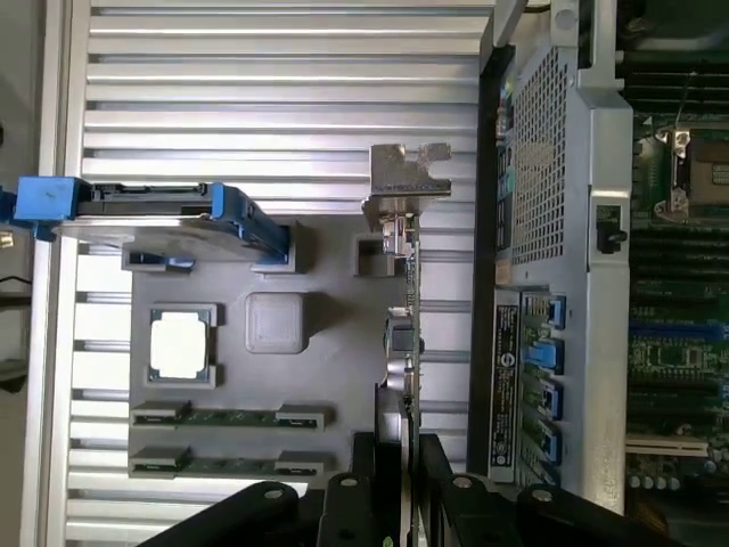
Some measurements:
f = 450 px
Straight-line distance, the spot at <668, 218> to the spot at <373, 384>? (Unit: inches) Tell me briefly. The distance separating the spot at <668, 218> and the spot at <373, 384> is roughly 9.8 inches.
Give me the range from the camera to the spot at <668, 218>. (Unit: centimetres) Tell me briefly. The estimated depth of the spot at <668, 218> from the camera is 32.3 centimetres.
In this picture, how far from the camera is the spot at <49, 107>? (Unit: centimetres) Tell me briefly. The range from the camera to the spot at <49, 107> is 36.7 centimetres.
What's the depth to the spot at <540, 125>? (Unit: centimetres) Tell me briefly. The spot at <540, 125> appears at a camera distance of 23.7 centimetres.
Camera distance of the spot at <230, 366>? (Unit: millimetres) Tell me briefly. In camera coordinates, the spot at <230, 366> has a depth of 346 millimetres.
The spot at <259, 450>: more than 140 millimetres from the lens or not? yes
